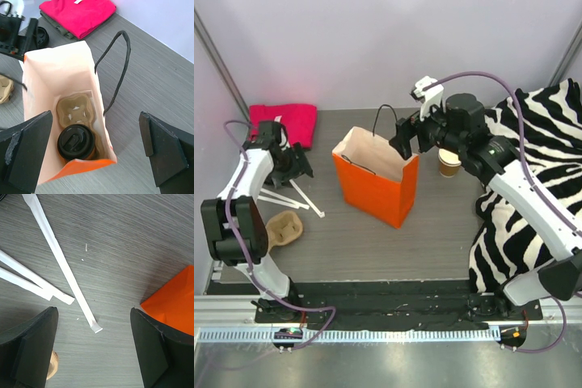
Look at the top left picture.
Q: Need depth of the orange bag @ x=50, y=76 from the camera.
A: about 33.7 centimetres
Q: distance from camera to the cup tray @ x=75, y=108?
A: about 50.8 centimetres
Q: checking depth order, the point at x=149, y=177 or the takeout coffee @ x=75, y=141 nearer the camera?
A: the takeout coffee @ x=75, y=141
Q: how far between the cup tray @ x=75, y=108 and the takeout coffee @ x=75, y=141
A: about 15.9 centimetres
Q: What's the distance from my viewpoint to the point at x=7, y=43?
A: about 36.9 centimetres
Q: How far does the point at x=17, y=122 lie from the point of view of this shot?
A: about 50.4 centimetres
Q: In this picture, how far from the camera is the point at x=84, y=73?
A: about 36.4 centimetres
